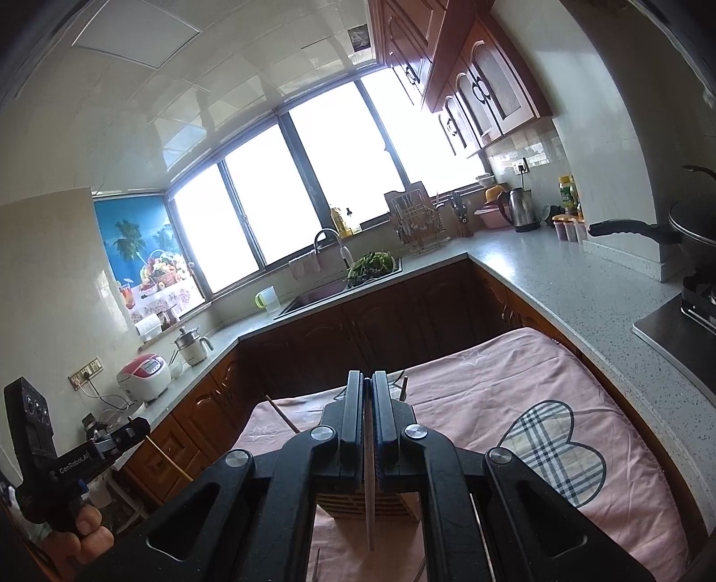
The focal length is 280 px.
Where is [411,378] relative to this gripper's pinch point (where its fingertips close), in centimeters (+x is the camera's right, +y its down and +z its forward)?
(11.0, 12.9, 49.1)

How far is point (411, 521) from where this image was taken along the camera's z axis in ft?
0.955

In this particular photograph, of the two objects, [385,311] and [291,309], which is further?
[291,309]

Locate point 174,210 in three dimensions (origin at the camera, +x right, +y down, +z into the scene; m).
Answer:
(-1.801, -0.920, 2.054)

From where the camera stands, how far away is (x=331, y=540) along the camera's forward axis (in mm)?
295

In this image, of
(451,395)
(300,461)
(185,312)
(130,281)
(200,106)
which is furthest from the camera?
(185,312)

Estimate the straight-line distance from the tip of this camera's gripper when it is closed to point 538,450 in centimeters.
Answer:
34.6

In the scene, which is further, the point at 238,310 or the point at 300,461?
the point at 238,310

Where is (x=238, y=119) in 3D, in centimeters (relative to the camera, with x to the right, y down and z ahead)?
(-98.7, -147.7, 163.7)

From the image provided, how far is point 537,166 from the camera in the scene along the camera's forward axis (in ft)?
3.573

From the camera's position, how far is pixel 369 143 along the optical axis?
1815 millimetres

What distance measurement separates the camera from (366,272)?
5.200ft

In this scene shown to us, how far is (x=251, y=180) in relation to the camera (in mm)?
1986

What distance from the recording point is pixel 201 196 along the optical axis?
6.714 feet

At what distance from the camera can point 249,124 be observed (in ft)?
5.802

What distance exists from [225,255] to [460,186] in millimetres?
2030

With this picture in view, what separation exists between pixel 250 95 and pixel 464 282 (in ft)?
6.121

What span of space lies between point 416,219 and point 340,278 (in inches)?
25.38

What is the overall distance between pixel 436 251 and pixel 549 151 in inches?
34.00

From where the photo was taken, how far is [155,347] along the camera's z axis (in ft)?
4.775

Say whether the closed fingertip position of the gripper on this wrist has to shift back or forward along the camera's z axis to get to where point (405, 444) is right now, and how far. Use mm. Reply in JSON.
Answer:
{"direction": "back", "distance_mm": 53}

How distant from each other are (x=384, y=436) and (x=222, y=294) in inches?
97.51

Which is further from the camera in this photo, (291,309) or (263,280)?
(263,280)

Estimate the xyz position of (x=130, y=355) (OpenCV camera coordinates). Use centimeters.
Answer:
(-144.8, 30.1, 123.7)

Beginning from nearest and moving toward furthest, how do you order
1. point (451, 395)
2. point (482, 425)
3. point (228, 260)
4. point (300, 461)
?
point (300, 461), point (482, 425), point (451, 395), point (228, 260)

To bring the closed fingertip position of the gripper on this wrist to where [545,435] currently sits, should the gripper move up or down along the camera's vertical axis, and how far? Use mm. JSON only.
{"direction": "down", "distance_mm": 154}

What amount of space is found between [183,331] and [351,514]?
1.491m
